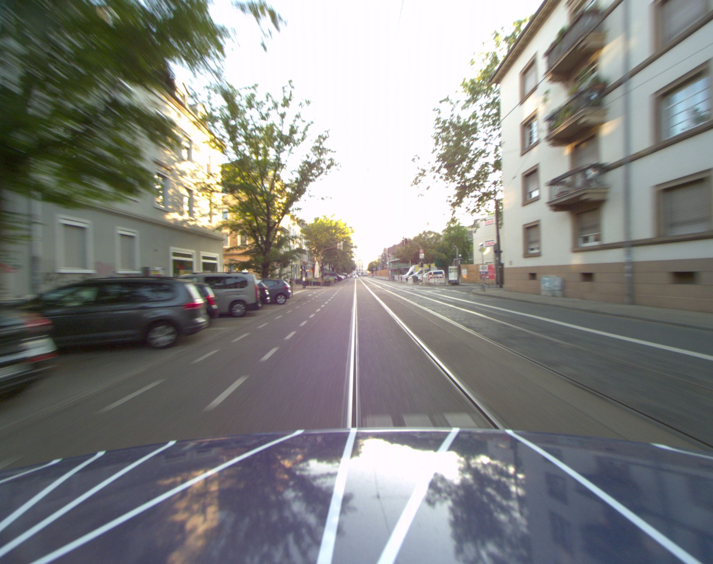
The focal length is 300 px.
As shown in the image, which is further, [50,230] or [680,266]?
[50,230]

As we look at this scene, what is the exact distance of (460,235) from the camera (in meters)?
68.2

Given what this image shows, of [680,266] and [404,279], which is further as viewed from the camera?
[404,279]

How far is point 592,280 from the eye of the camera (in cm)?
1394

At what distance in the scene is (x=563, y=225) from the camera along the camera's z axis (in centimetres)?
1527

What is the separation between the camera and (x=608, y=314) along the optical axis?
10457 millimetres

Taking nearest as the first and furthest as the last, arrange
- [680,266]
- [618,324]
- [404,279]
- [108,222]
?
1. [618,324]
2. [680,266]
3. [108,222]
4. [404,279]

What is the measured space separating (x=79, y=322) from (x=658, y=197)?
17.0 m

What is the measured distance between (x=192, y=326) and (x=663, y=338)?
36.8 ft

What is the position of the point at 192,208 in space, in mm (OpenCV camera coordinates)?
(-10801, -4805, 19699)

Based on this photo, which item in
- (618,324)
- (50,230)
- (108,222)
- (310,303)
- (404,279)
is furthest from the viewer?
(404,279)

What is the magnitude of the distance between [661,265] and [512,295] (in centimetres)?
817

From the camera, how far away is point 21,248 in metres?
5.35

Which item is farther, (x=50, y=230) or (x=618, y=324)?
(x=50, y=230)

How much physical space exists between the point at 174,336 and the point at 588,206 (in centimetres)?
1661

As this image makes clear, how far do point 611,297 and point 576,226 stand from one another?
375 centimetres

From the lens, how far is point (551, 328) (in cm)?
878

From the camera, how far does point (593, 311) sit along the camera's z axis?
11292mm

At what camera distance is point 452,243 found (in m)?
71.0

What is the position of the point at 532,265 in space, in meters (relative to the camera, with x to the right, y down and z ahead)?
(10.47, -0.96, 18.03)

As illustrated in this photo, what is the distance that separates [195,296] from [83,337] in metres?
2.26

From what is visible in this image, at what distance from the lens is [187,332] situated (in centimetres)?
700

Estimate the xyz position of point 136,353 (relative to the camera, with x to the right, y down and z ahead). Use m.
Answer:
(-5.16, 1.66, 7.04)
